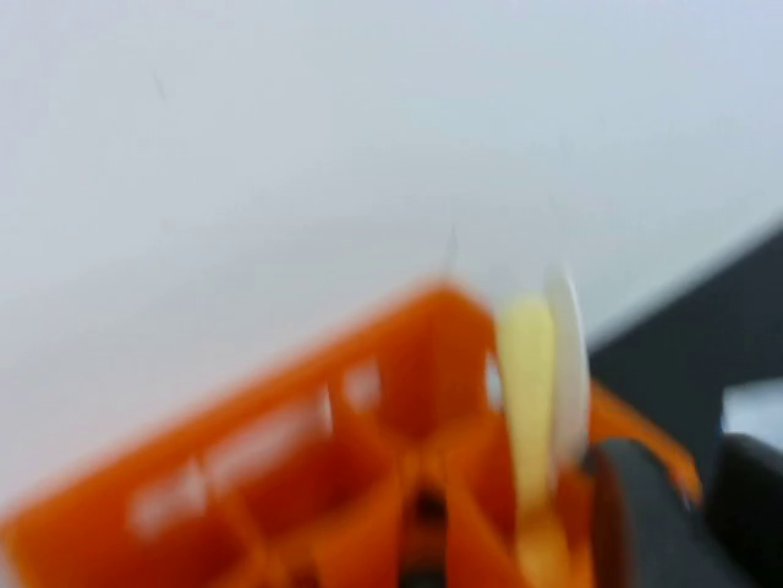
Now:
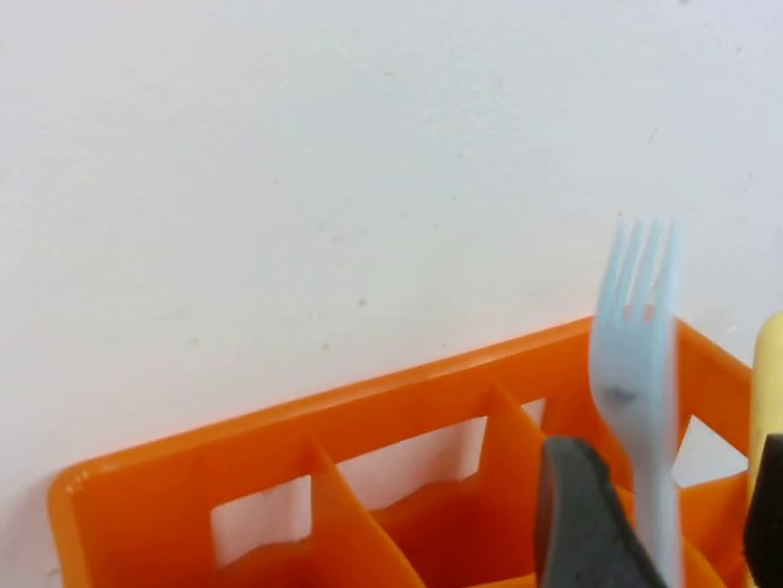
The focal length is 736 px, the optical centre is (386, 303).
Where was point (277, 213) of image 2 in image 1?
[141, 224]
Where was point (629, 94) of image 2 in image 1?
[427, 43]
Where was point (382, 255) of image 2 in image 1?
[242, 226]
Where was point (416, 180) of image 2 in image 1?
[254, 164]
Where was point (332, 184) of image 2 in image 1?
[181, 189]
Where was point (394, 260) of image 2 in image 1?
[254, 226]
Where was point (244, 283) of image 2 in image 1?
[130, 279]
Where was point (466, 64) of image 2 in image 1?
[270, 66]
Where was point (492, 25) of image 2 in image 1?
[283, 30]
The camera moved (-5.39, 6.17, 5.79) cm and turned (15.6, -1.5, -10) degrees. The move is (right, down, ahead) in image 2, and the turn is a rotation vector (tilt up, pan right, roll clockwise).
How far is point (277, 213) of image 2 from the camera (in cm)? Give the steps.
In image 1: (141, 224)
Lens distortion: small
Corrected for the turn = (141, 224) rotated by (-15.6, 1.5, 10) degrees = (162, 385)
Disparity in y = 385 - 213 = 172 px
Pixels from centre = 385 - 303 = 82 px
Depth = (focal length * move down - pixels from centre * move ahead) / disparity = (736 * 6.17 - 82 * 5.79) / 172 = (4541.12 - 474.78) / 172 = 4066.34 / 172 = 23.6 cm
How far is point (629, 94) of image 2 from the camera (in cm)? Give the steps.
In image 1: (427, 43)
Lens distortion: small
Corrected for the turn = (427, 43) rotated by (-15.6, 1.5, 10) degrees = (469, 264)
Disparity in y = 264 - 94 = 170 px
Pixels from centre = 264 - 303 = -39 px
Depth = (focal length * move down - pixels from centre * move ahead) / disparity = (736 * 6.17 - (-39) * 5.79) / 170 = (4541.12 - (-225.81)) / 170 = 4766.93 / 170 = 28.0 cm
